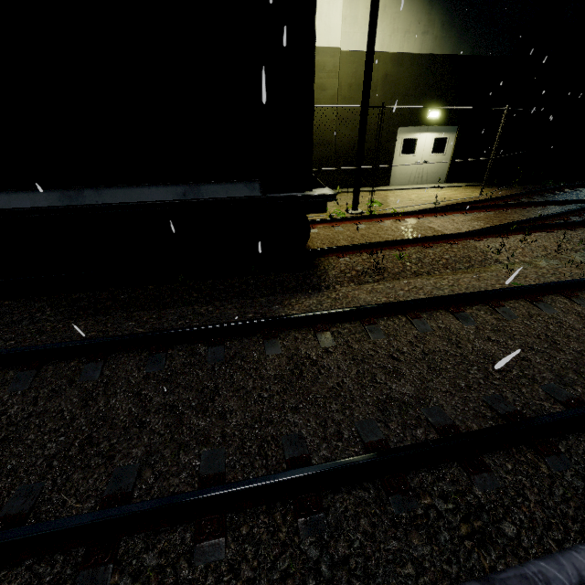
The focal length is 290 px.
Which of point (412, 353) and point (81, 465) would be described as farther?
point (412, 353)

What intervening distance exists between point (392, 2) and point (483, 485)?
581 inches

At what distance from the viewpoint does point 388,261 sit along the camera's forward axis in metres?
6.21

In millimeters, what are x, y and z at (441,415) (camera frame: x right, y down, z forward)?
(1480, 1217, 2896)

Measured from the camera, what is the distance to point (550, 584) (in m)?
0.40

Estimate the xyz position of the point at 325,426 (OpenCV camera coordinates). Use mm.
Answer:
(323, 1295, 2828)

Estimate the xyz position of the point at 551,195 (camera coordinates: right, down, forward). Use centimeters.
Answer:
(1004, -377, 1133)

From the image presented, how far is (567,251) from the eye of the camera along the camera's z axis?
6.83 m

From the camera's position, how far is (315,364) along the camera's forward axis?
11.7ft

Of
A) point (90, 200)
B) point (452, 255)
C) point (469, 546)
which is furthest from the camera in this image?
point (452, 255)

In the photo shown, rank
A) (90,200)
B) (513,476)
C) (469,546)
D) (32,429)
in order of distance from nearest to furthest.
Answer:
(469,546) → (513,476) → (32,429) → (90,200)

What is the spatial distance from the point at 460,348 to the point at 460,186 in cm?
1331

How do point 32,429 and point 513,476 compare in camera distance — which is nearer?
point 513,476

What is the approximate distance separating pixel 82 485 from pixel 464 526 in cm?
297

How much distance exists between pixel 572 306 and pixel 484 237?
3.11 m

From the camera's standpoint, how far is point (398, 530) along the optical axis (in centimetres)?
210

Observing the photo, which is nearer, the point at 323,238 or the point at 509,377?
the point at 509,377

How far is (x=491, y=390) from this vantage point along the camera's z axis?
3191mm

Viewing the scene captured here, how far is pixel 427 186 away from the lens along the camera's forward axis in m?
13.8

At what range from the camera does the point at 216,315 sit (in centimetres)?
452

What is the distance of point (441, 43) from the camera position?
37.8 ft

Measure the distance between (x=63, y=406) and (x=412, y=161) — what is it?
49.8 ft

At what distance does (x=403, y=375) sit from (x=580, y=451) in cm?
156
